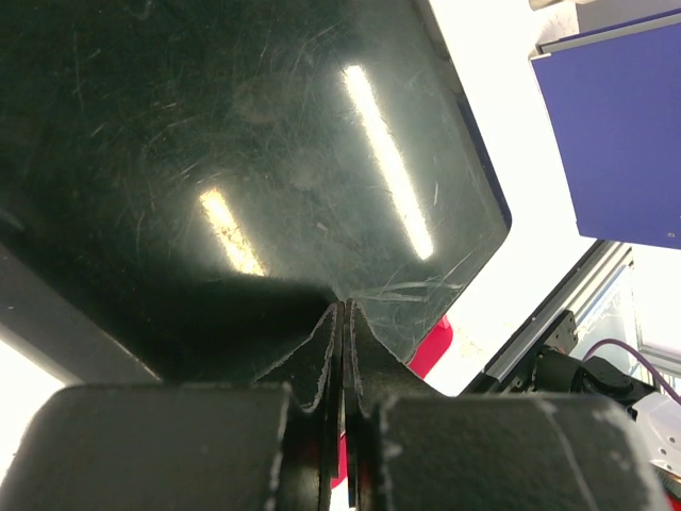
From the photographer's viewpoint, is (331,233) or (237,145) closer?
(237,145)

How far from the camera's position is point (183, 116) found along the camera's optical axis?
0.122 meters

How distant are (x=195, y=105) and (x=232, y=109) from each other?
11mm

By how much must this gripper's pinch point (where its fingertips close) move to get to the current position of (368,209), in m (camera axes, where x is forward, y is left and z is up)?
(0.013, -0.010, 0.037)

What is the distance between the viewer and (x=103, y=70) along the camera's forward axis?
109 millimetres

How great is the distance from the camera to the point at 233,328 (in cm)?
13.8

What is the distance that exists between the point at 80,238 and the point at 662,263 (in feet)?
2.766

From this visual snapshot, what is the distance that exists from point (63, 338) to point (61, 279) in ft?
0.070

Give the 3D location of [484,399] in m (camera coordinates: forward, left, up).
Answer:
(0.033, -0.011, -0.011)

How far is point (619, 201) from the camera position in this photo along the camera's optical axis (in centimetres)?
53.5

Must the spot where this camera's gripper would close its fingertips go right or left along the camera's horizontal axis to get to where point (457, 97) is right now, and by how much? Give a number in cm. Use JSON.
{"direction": "right", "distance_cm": 5.1}

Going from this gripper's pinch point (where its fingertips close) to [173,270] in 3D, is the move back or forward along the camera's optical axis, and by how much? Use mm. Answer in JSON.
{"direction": "back", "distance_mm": 23}

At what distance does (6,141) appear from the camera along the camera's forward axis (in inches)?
3.98

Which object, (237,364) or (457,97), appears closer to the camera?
(237,364)

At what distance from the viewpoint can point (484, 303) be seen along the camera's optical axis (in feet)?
1.681

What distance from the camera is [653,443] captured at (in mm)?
434

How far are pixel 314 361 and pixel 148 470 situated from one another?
2.49 inches

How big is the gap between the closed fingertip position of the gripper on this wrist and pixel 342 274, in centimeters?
1.5

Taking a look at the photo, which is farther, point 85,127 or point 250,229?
point 250,229

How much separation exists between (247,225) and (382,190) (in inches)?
2.22

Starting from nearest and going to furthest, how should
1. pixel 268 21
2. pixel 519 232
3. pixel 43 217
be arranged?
1. pixel 43 217
2. pixel 268 21
3. pixel 519 232

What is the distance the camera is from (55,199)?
10.8 centimetres

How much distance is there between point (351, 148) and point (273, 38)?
0.045 meters

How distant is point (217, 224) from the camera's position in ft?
0.432

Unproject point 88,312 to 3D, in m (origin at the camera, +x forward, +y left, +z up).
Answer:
(0.119, 0.074, -0.016)

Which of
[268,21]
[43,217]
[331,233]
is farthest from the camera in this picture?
[331,233]

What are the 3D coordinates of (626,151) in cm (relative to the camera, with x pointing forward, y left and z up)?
(48.0, -32.5, 12.3)
